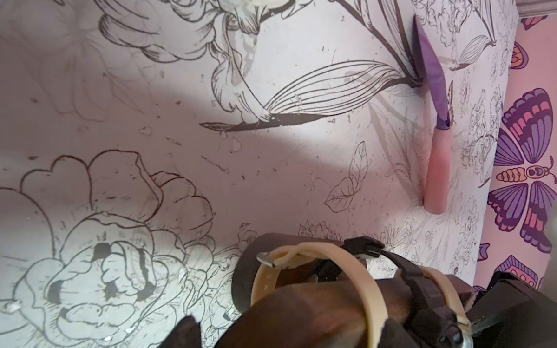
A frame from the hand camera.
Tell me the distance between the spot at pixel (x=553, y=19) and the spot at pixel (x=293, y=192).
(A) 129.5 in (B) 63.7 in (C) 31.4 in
C
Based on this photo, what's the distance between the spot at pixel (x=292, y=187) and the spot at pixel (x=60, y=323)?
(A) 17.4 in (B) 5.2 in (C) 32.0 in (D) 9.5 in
B
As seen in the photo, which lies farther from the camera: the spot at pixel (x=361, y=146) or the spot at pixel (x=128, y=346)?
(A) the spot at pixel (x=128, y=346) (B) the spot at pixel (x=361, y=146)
B
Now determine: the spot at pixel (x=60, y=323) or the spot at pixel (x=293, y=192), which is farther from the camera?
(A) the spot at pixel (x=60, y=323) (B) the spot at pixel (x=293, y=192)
B
